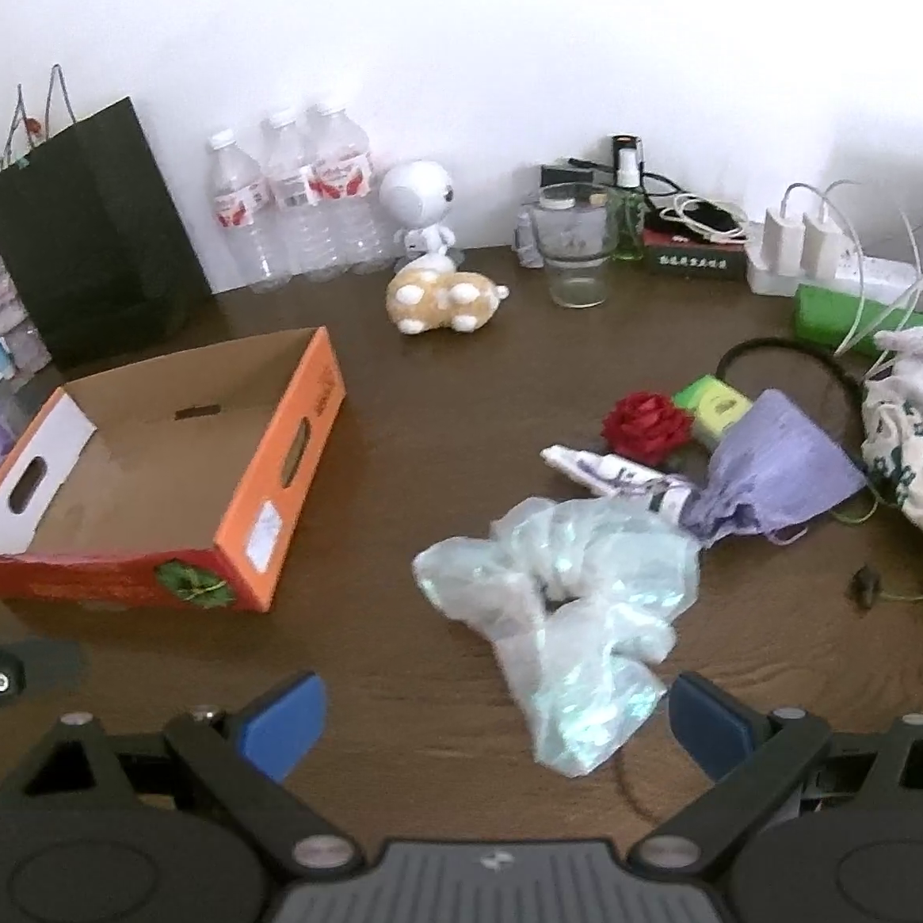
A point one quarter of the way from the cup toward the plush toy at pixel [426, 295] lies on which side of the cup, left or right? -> left
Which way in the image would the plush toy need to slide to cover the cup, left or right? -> right
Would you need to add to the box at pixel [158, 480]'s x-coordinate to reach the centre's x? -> yes
